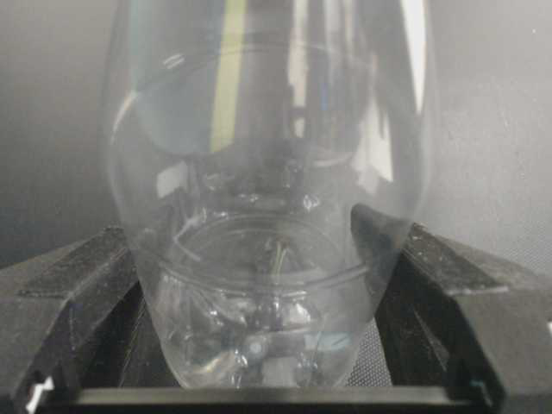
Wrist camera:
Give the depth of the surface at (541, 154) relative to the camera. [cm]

Its depth is about 20.8 cm.

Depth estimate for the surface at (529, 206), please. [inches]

I'd say 7.7 in.

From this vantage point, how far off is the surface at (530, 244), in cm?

18.7 cm.

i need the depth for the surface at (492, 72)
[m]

The surface at (492, 72) sits about 0.231 m away.

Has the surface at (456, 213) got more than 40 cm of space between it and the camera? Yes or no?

no

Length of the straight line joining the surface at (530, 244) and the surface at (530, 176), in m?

Straight line: 0.030 m.

